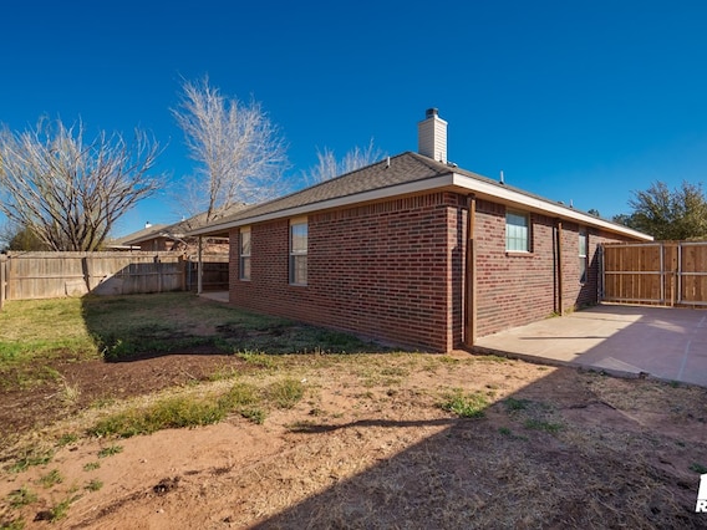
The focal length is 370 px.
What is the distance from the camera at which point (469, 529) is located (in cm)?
201

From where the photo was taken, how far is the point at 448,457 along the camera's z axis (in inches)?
109

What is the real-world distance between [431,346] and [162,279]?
15392 millimetres

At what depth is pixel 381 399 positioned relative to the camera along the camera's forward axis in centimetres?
398

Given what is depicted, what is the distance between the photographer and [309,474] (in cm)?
261

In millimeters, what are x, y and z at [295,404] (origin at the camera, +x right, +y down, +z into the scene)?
(-604, 1479, 3925)

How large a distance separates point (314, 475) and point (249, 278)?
947 centimetres

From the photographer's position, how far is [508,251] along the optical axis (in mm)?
7466

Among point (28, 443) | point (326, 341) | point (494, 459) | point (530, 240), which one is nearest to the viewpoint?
point (494, 459)

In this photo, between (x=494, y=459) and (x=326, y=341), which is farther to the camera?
(x=326, y=341)

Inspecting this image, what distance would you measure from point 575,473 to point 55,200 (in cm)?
2332

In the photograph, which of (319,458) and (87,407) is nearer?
(319,458)

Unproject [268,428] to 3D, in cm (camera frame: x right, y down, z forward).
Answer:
(-77, 149, 339)

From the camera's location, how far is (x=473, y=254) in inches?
244

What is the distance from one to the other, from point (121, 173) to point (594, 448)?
22363mm

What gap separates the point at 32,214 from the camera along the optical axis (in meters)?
18.9

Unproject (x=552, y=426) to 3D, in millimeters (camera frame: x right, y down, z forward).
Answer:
(1787, 1449, 3244)

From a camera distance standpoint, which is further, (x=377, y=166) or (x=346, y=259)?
(x=377, y=166)

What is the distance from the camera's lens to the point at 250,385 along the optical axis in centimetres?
456

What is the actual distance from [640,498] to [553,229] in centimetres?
809

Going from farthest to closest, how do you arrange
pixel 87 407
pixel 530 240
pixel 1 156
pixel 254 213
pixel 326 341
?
pixel 1 156, pixel 254 213, pixel 530 240, pixel 326 341, pixel 87 407

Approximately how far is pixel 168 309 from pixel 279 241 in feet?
15.5

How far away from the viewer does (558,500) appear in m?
2.22
